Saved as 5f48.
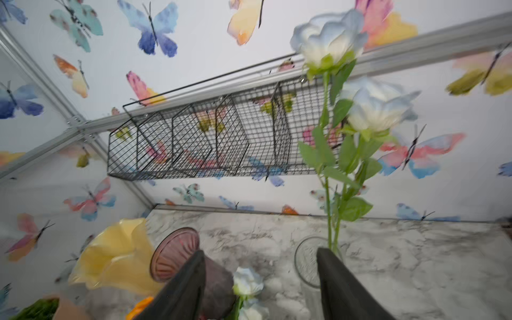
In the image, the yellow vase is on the left.
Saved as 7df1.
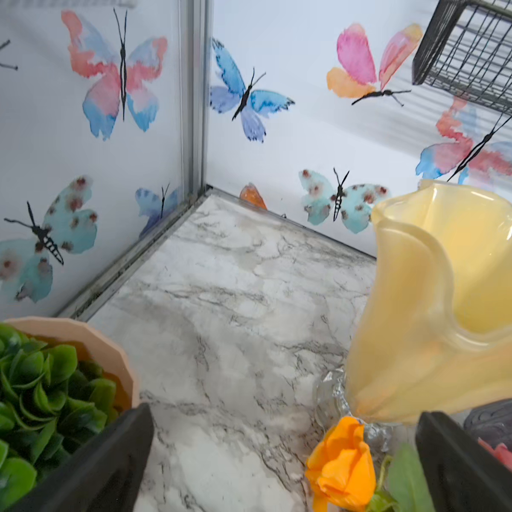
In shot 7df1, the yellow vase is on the right.
